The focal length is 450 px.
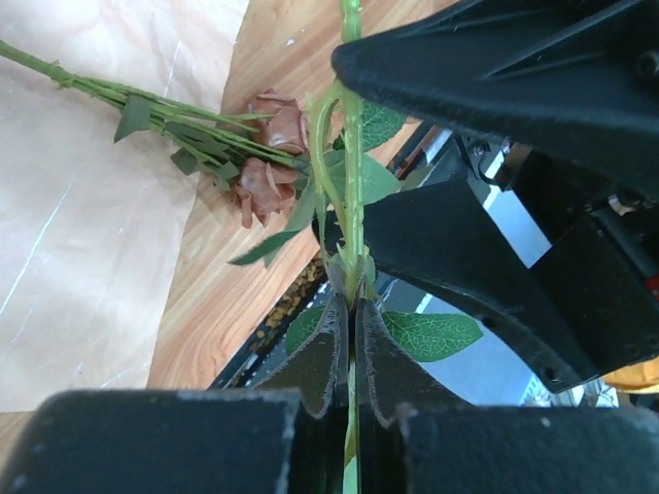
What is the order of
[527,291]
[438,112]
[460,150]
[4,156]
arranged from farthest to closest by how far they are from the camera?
[460,150] → [4,156] → [527,291] → [438,112]

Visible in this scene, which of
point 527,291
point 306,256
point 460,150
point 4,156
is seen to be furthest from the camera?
point 460,150

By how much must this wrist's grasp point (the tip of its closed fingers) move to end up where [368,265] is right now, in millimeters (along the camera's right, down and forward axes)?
(5, -13, 1)

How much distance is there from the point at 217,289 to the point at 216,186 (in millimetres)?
72

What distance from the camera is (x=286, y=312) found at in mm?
359

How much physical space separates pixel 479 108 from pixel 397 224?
0.083 metres

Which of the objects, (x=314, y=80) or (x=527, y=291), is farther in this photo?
(x=314, y=80)

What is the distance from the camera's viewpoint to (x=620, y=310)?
0.480 feet

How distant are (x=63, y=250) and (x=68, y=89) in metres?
0.086

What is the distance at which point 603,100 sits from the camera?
103mm

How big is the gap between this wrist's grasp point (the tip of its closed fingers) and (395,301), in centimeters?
29.0

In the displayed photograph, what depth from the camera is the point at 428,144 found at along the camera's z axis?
0.450 metres

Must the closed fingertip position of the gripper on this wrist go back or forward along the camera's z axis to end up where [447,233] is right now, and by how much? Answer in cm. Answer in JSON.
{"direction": "forward", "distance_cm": 3.4}

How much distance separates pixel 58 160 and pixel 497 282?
0.229 m

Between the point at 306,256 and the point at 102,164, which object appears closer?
the point at 102,164

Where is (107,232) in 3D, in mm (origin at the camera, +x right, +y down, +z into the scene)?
(-127, -9, 263)

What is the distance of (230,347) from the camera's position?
1.081 ft

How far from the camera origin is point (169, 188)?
0.929ft

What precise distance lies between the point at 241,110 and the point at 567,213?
0.735 feet

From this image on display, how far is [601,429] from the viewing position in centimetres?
3.1

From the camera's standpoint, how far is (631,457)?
2.9cm

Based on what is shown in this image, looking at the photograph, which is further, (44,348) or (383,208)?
(44,348)

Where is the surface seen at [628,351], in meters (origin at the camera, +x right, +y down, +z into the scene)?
(0.105, 0.037, 0.149)

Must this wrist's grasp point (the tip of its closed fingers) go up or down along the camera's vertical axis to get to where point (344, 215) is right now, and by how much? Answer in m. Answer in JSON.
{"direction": "up", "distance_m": 0.029}

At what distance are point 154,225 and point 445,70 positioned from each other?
0.728 feet

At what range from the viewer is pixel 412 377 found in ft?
0.264

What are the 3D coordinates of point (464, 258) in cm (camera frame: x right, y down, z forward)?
(5.5, 0.5, 17.7)
